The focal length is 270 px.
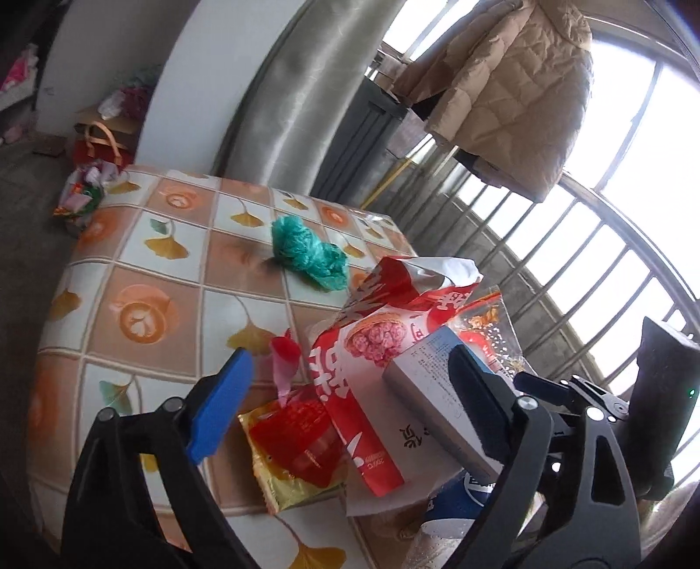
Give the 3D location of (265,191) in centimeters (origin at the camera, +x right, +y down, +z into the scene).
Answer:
(-15.4, -16.0, 44.6)

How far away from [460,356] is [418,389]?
0.299 feet

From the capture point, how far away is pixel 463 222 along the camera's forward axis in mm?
1300

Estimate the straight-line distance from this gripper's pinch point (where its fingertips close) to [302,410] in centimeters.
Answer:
7.8

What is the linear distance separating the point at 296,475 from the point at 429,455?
97mm

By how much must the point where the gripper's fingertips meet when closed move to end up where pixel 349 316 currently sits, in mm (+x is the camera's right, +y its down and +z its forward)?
(-1, -9, 63)

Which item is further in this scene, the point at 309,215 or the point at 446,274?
the point at 309,215

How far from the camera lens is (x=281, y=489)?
0.450 ft

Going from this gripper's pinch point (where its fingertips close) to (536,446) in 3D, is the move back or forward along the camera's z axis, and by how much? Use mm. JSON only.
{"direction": "back", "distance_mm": 83}

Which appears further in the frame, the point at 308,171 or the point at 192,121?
the point at 308,171

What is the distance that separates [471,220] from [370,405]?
1293mm

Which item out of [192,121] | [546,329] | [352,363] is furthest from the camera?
[546,329]

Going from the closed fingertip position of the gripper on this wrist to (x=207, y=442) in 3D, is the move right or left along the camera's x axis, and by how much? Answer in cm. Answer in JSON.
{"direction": "left", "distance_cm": 4.5}

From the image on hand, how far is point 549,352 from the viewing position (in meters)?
0.854

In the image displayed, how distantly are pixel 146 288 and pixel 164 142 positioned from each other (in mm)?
718

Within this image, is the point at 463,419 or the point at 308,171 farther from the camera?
the point at 308,171

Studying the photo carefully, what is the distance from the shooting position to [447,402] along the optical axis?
0.168 meters

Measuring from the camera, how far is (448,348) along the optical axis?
0.205 metres

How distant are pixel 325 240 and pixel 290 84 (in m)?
0.507

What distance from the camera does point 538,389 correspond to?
17.4cm

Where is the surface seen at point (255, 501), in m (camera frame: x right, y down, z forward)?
(-0.062, 0.143, 0.121)

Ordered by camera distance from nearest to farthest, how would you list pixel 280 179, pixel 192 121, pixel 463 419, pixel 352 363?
1. pixel 463 419
2. pixel 352 363
3. pixel 192 121
4. pixel 280 179

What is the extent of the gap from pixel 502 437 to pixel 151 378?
202 millimetres

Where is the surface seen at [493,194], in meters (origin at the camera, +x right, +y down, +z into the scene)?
(0.706, -0.425, 1.161)

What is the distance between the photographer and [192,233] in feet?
0.876

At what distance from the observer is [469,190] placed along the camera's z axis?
1315mm

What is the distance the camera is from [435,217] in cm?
144.3
